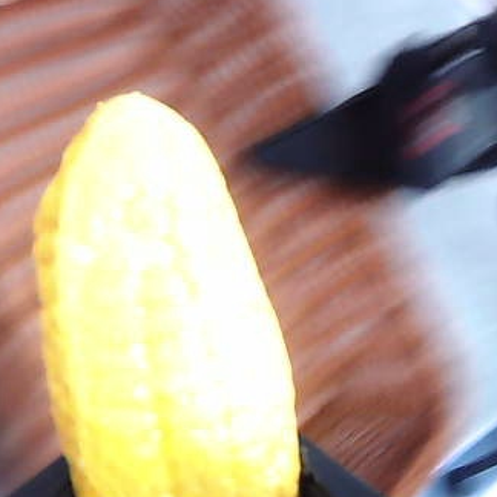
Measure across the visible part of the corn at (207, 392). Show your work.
True span ≈ 4.1 cm
Opposite edges: (52, 416), (292, 380)
Span in pixels = √((292 − 52)² + (416 − 380)²) = 243 px
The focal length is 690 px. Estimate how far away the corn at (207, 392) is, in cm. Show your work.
Distance = focal length × true span ÷ span in pixels = 690 × 4.1 ÷ 243 = 11.6 cm
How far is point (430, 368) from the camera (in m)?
0.365
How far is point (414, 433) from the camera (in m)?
0.353
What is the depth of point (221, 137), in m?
0.353
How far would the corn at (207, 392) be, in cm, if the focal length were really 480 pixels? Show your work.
Distance = focal length × true span ÷ span in pixels = 480 × 4.1 ÷ 243 = 8.1 cm
